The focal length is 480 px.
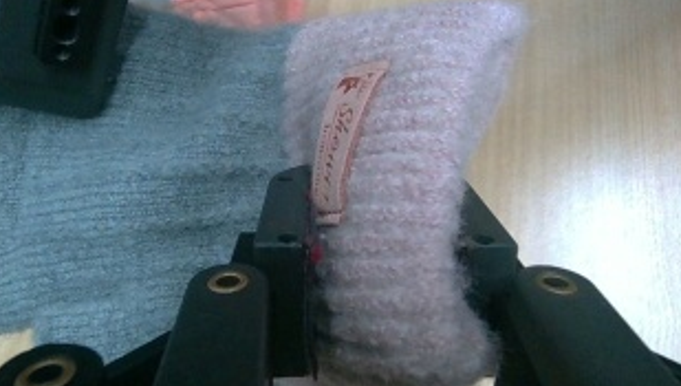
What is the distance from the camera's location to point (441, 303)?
7.7 cm

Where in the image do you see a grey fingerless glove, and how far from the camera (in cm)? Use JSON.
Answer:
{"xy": [76, 193], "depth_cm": 11.5}

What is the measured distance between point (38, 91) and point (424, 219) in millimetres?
101

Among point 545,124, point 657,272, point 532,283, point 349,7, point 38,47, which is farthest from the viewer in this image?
point 349,7

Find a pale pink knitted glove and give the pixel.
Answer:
(404, 201)

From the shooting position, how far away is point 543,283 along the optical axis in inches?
2.90

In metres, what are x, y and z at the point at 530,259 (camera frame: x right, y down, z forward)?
(0.082, 0.029, 0.212)

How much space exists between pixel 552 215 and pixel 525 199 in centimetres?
1.3

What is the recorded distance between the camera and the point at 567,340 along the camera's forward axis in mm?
61

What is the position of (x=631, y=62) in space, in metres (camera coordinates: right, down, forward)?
(0.141, -0.063, 0.237)

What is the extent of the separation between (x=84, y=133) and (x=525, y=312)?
11.6cm

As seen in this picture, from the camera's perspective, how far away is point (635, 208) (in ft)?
0.694

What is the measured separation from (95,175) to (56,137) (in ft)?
0.057

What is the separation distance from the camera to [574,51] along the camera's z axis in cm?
24.5

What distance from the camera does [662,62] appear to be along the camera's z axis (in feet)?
0.768

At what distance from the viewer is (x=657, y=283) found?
0.653 ft

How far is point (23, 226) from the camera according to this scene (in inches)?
4.36

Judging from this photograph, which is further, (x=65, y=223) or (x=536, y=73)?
(x=536, y=73)

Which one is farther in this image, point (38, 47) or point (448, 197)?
point (38, 47)
